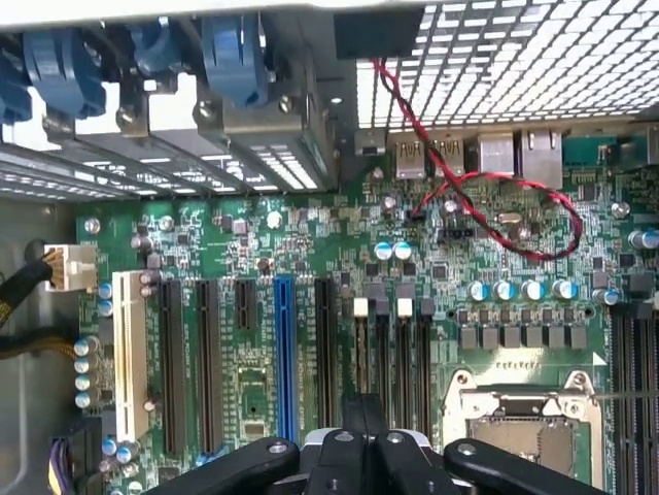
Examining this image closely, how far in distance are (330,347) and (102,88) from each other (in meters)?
0.149

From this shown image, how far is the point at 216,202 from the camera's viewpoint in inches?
8.43

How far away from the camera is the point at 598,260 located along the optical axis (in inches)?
7.76

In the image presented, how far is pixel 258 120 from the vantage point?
9.9 cm

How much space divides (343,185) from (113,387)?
0.542 feet

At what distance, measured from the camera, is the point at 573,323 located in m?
0.198

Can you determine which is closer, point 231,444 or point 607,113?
point 607,113

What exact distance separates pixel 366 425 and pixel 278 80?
0.093 meters

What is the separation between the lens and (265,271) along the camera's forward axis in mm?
212

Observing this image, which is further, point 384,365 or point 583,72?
point 384,365

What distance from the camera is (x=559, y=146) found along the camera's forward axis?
17.1cm

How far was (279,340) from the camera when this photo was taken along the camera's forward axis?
0.671 feet

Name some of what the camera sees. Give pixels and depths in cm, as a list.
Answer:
- green motherboard [309, 258]: 21.0 cm

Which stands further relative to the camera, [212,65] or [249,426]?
[249,426]

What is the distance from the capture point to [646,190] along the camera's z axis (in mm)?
196

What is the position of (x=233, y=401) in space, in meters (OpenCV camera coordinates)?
(-0.051, 0.079, 0.214)

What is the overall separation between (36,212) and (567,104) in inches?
9.61

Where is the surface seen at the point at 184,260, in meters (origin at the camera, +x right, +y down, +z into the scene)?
(-0.077, 0.004, 0.216)
